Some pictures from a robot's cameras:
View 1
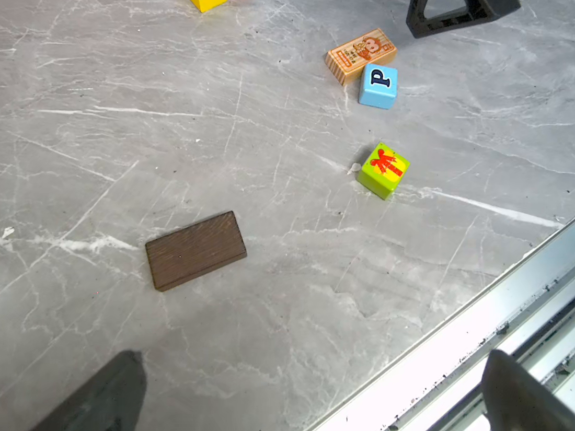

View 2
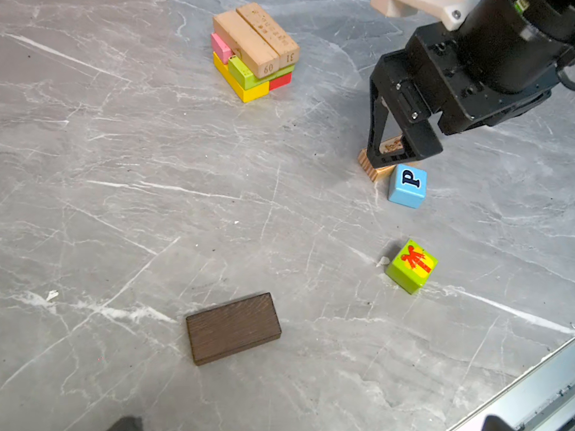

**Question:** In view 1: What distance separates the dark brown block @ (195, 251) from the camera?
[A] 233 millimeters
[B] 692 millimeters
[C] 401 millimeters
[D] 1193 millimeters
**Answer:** [A] 233 millimeters

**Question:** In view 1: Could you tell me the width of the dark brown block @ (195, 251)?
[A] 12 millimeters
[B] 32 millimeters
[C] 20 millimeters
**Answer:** [B] 32 millimeters

